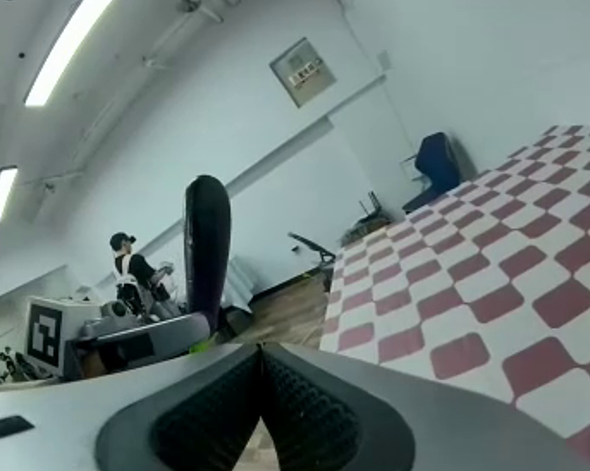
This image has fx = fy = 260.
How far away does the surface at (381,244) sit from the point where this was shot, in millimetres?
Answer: 872 millimetres
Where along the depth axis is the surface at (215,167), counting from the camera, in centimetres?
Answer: 286.4 centimetres
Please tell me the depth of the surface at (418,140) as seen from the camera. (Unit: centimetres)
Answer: 235.0 centimetres
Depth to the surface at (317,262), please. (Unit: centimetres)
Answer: 301.1 centimetres
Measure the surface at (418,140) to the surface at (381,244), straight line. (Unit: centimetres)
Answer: 198.5 centimetres
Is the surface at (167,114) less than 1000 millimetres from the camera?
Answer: No
